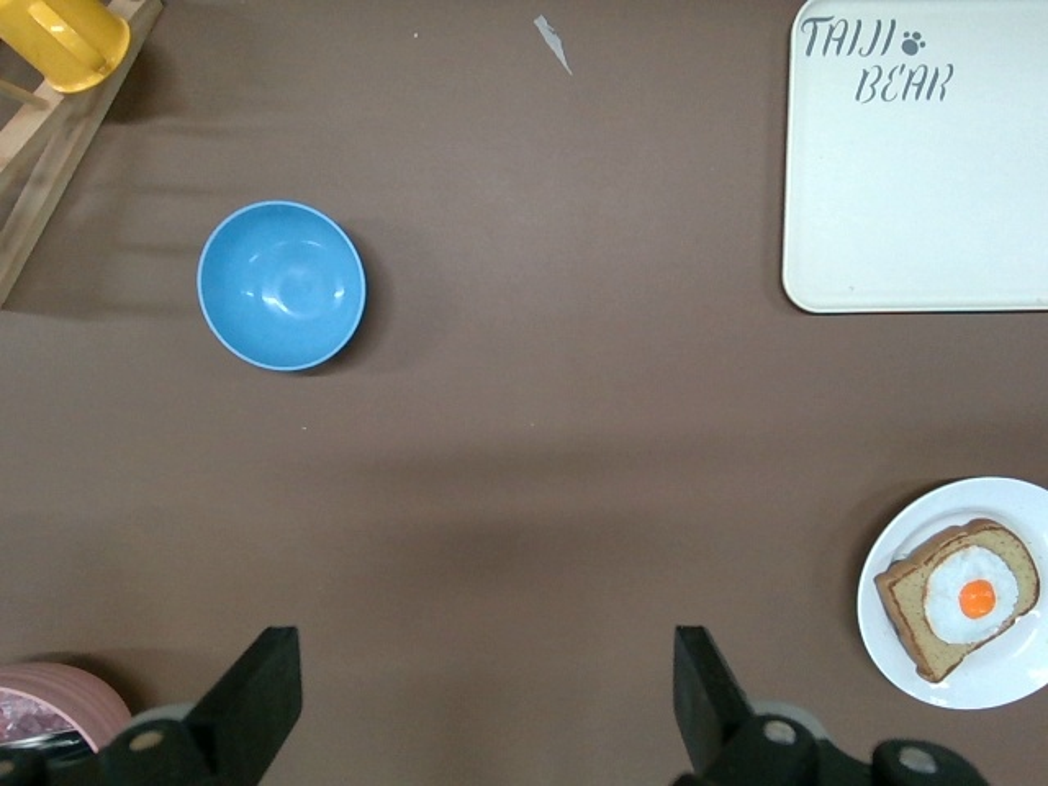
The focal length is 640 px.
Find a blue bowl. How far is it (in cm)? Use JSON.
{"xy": [282, 290], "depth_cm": 54.1}
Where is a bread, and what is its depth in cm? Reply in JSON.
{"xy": [904, 582], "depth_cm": 55.3}
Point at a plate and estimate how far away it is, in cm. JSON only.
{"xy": [1006, 670], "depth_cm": 58.7}
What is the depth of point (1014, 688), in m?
0.586
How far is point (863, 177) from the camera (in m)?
0.547
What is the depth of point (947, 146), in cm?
54.4
